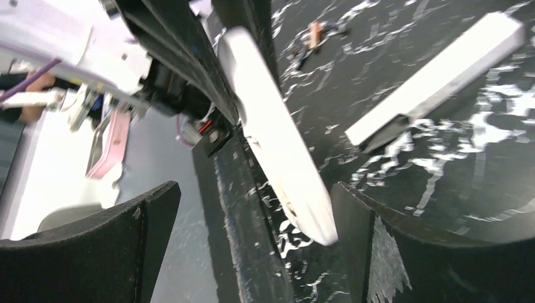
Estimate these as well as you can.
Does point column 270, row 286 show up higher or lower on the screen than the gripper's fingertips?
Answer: In the image, point column 270, row 286 appears lower than the gripper's fingertips.
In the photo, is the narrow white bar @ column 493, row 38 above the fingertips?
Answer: Yes.
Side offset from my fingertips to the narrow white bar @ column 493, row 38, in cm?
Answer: 18.7 centimetres to the right, approximately.
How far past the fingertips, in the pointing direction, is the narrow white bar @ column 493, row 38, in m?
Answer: Looks like 0.122 metres.
